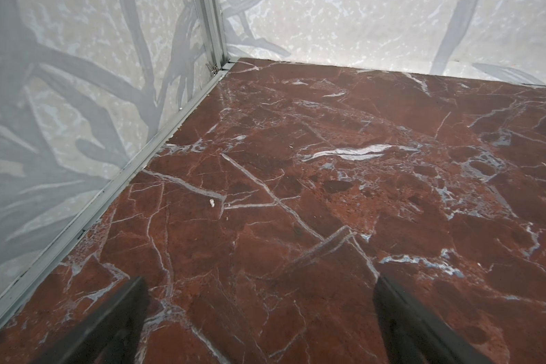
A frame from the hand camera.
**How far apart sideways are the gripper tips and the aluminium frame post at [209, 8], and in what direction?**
The side-to-side move that centers the gripper on the aluminium frame post at [209, 8] is 8.6 cm to the left.

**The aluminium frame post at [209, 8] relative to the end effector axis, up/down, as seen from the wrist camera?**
The vertical component of the aluminium frame post at [209, 8]'s offset from the gripper axis, in the wrist image, is 12.3 cm up.

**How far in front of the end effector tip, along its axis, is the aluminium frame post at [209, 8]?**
The approach-axis offset between the TCP and the aluminium frame post at [209, 8] is 42.0 cm.

